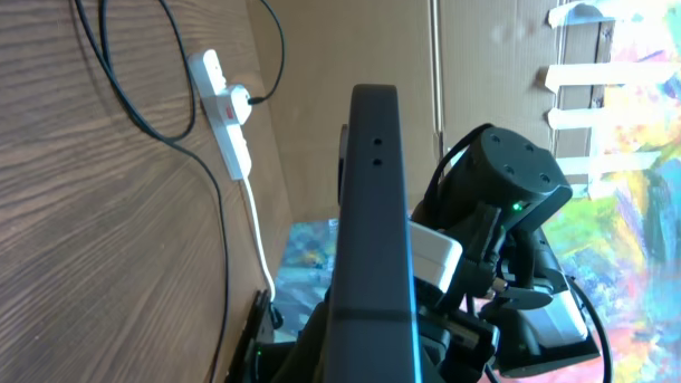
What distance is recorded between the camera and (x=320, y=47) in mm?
880

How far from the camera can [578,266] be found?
113.2cm

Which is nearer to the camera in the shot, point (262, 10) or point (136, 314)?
point (136, 314)

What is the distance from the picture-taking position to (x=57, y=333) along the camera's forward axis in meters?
0.25

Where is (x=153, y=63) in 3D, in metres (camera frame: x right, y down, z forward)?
(-0.213, -0.146, 0.412)

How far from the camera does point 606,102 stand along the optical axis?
0.93 meters

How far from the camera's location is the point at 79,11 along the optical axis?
30.6cm

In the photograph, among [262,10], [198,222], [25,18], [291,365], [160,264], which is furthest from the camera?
[262,10]

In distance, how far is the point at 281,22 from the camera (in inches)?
33.83

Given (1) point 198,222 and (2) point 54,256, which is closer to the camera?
(2) point 54,256

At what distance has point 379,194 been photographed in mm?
82

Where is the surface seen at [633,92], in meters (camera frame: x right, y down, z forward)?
(0.758, -0.257, 0.921)

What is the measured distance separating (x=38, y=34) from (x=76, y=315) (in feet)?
0.68

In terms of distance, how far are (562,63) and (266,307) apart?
0.90 meters

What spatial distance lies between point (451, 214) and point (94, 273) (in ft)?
0.91

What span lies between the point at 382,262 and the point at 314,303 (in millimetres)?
1145

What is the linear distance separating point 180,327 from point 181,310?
0.02 meters

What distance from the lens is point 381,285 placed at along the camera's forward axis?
67 mm

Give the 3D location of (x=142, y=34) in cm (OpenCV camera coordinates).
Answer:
(-21.8, -17.4, 39.9)

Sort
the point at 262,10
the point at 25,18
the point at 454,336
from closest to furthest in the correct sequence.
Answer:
1. the point at 454,336
2. the point at 25,18
3. the point at 262,10

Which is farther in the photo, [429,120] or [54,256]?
[429,120]

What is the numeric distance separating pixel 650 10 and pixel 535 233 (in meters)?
0.93

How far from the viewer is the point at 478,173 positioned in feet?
0.72
